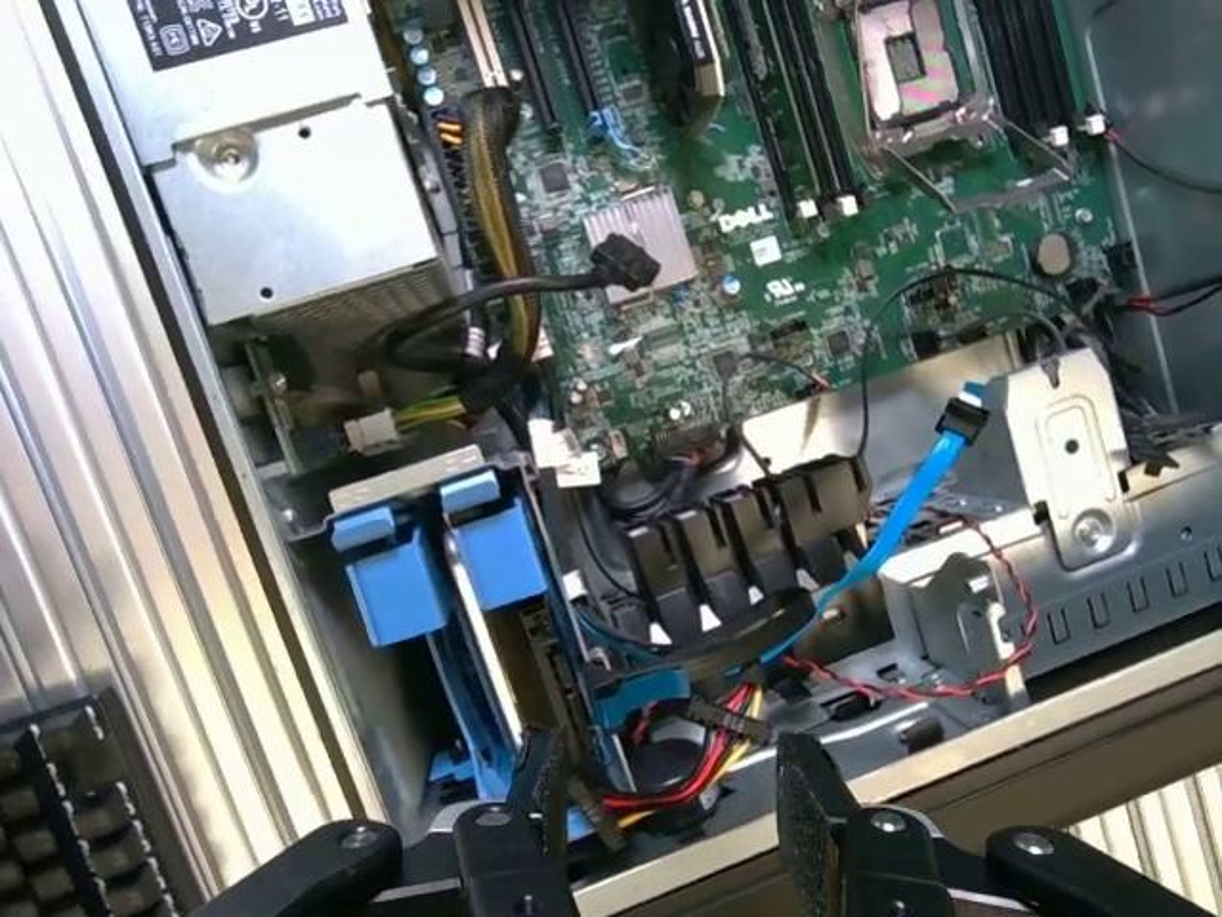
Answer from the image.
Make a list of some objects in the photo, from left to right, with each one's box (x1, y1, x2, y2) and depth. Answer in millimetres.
1. silver power supply: [84, 0, 453, 346], 195 mm
2. green motherboard: [483, 0, 1117, 460], 361 mm
3. silver CPU socket: [857, 0, 960, 128], 368 mm

